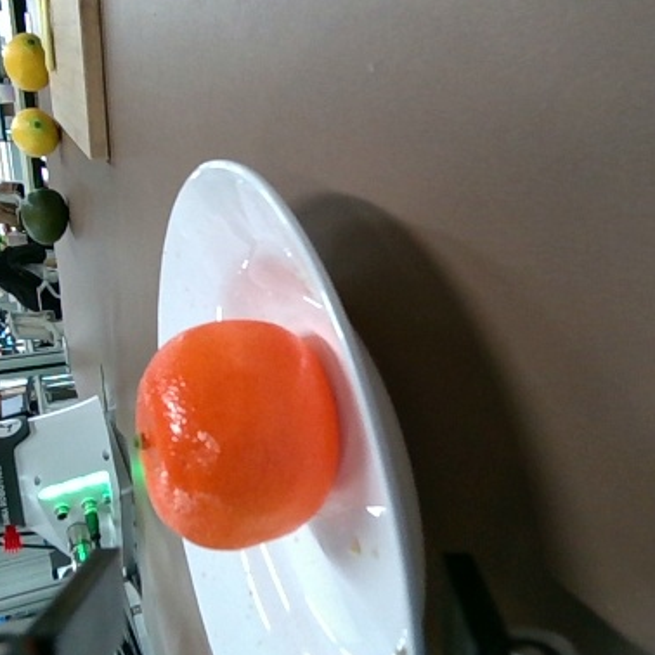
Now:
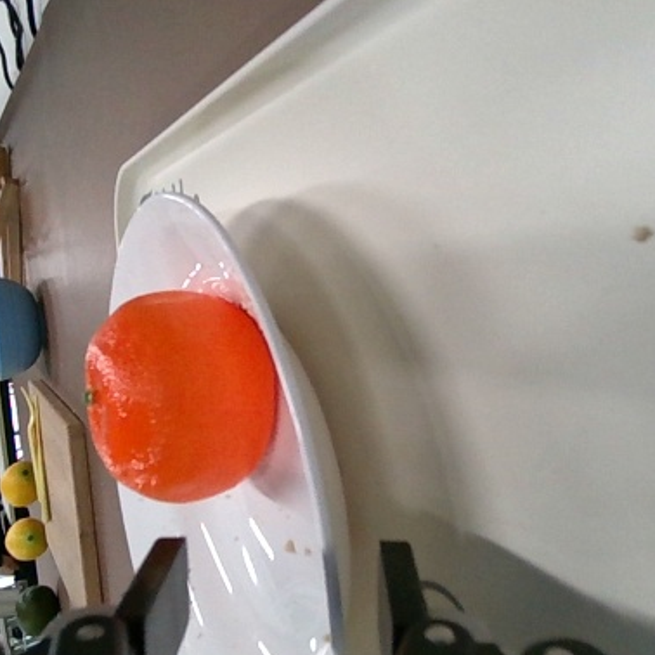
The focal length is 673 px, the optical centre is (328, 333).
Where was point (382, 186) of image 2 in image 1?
out of view
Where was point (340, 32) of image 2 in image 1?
out of view
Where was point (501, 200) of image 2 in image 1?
out of view
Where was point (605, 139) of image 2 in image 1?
out of view
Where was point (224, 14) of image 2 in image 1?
out of view
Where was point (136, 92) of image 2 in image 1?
out of view
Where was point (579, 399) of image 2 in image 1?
out of view
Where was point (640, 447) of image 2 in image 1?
out of view
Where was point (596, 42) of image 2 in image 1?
out of view
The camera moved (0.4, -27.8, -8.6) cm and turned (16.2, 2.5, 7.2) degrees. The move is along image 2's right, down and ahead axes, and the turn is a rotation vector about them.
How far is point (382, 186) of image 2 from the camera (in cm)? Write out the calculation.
Same point in image 1: out of view, so can't triangulate
Depth ≈ 17.5 cm
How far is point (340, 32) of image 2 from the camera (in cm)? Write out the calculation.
Same point in image 1: out of view, so can't triangulate
Depth ≈ 18.0 cm
